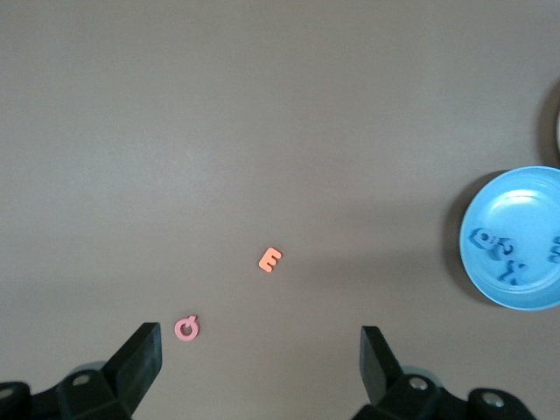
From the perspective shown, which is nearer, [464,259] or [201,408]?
[464,259]

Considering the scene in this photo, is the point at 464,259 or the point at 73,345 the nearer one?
the point at 464,259

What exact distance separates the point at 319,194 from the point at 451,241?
0.655 feet

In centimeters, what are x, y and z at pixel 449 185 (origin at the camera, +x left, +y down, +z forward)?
(-23.5, -4.0, 47.6)

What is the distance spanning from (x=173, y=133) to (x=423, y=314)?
0.440 m

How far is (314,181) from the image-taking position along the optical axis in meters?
0.474

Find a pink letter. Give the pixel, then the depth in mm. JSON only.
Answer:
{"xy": [186, 328], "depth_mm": 486}

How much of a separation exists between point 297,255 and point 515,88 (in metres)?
0.382

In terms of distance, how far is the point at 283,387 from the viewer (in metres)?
0.496

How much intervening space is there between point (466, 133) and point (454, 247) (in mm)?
161

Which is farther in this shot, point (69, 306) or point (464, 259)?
point (69, 306)

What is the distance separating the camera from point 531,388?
19.62 inches

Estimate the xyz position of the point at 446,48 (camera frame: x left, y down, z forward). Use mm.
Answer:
(-226, -227, 463)

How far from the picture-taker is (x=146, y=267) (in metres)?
0.481

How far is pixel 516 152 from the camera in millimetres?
474

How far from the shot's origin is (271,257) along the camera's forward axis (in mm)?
477

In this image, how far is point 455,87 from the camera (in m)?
0.467

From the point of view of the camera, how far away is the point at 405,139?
1.546 feet
